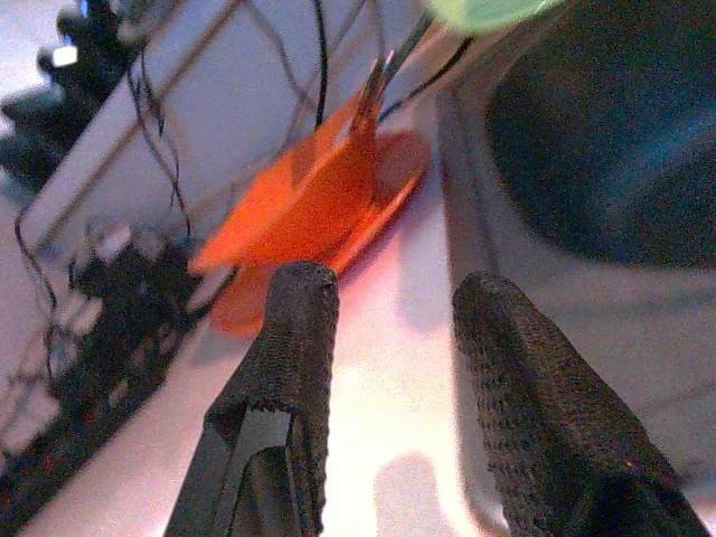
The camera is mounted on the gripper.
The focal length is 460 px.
What's the distance to the spot at x=95, y=280 from the camera position? (Unit: centimeters) No need to be exact.
57
How much deeper does the spot at x=376, y=224 sit in the image than the spot at x=552, y=291? (Unit: centimeters) No need to be exact.
12
What distance is the spot at x=100, y=247 from the camera at? (Unit: centimeters) No need to be exact.
58
Checking: how far is the spot at x=696, y=378 from my camera right now? (Unit: centimeters) No need to be exact.
10
From the camera's viewpoint, is the spot at x=45, y=363 closer in than the spot at x=556, y=294? Write 1 for yes and 0 for no.
0
